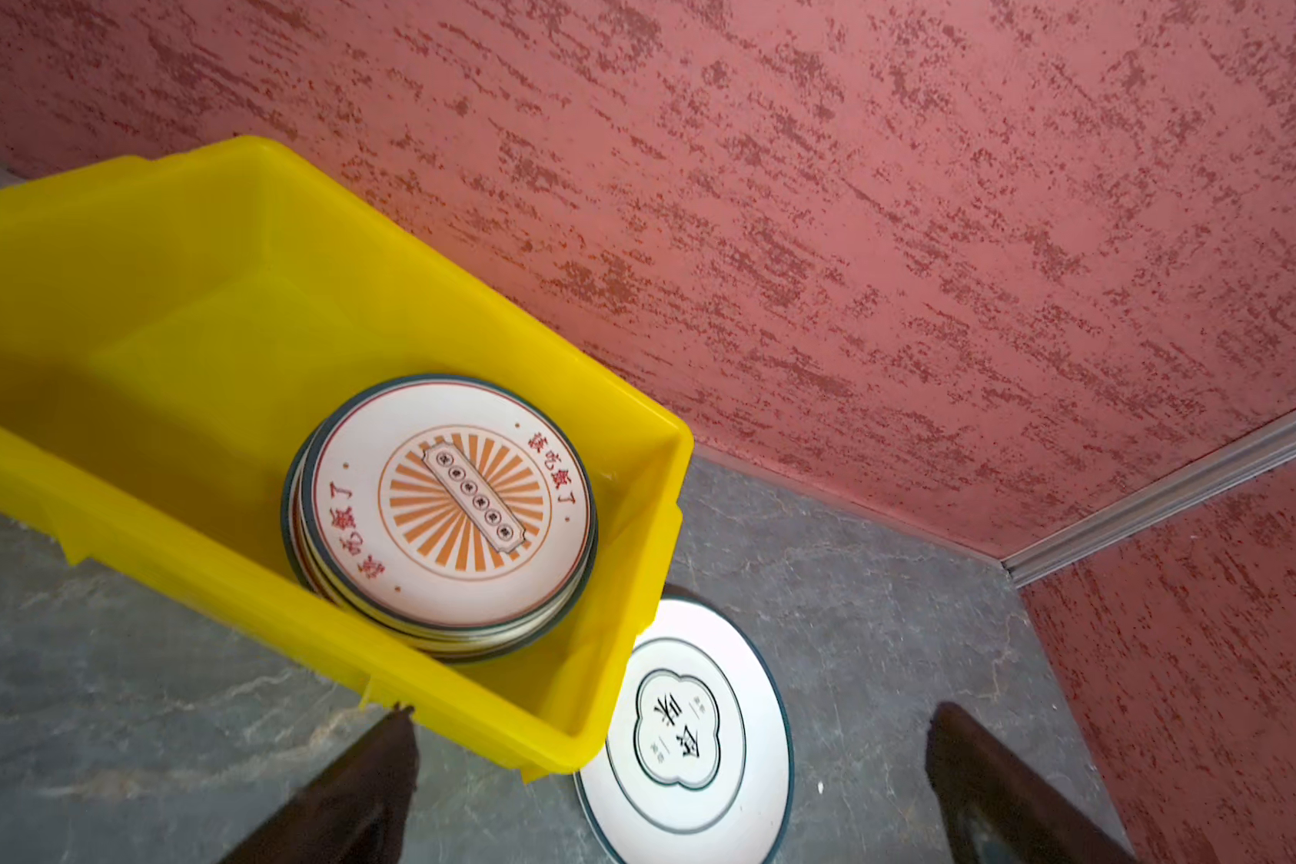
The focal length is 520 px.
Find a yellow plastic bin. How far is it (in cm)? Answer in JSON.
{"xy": [183, 300], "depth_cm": 35.4}
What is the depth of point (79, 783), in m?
0.225
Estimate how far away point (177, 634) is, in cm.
26.8
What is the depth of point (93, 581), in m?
0.262
